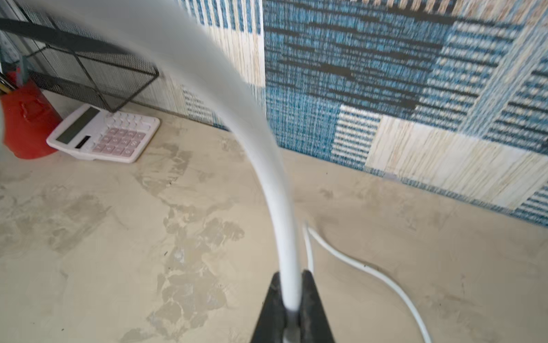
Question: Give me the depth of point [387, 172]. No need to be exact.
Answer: 17in

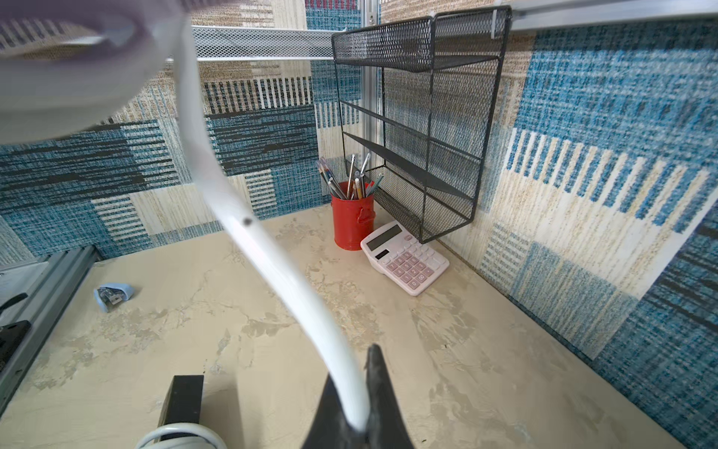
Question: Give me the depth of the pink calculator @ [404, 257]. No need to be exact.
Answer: 20in

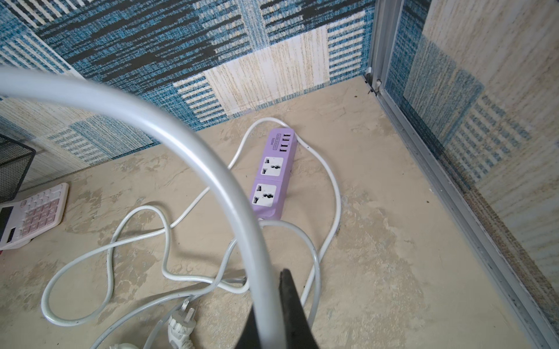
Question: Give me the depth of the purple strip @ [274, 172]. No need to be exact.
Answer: 13in

